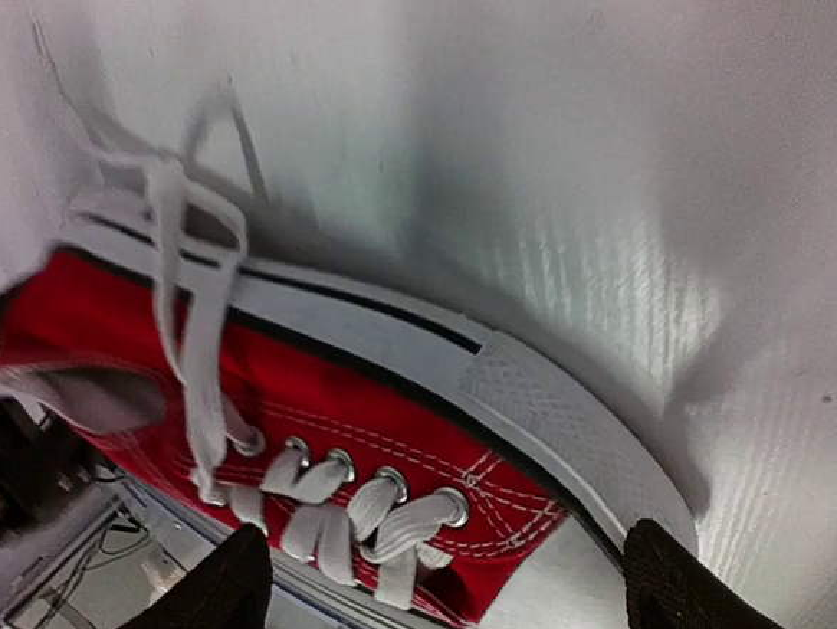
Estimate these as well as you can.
Depth of the shoe at (433, 471) from the viewer? No need to be exact.

around 11 centimetres

